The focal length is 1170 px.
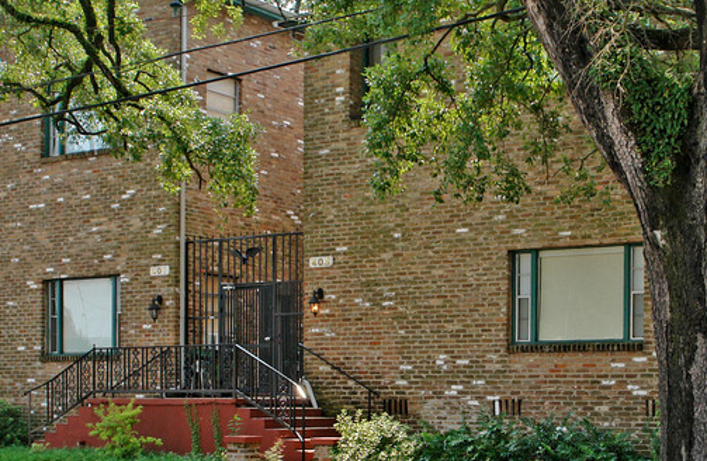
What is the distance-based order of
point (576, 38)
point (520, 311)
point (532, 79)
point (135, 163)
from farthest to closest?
point (135, 163) → point (520, 311) → point (532, 79) → point (576, 38)

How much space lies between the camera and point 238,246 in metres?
21.1

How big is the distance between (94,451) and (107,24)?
22.3 ft

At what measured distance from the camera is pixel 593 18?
10.6 m

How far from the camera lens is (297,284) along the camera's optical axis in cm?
2006

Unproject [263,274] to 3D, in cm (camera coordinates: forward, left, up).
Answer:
(2097, 158, -78)

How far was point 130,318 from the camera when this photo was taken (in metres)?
21.8

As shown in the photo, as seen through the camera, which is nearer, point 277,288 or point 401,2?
point 401,2

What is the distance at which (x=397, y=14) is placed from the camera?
12204 millimetres

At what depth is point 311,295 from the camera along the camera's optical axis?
19.3 metres

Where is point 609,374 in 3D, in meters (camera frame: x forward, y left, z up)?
(15.99, -3.53, -1.99)

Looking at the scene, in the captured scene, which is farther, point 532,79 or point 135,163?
point 135,163

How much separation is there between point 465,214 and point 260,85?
6.77 metres

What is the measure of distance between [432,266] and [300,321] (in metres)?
2.91

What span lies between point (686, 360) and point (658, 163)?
1773mm

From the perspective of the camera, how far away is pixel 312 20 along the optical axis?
47.5 feet

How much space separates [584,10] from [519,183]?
4232 mm

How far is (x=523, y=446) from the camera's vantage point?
16.0 metres

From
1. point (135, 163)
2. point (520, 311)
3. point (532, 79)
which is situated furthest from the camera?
point (135, 163)

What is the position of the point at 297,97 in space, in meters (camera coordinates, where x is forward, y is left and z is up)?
(23.83, 1.12, 2.69)

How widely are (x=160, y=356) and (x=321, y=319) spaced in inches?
122

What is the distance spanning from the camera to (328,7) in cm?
1407

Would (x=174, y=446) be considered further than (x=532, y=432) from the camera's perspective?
Yes
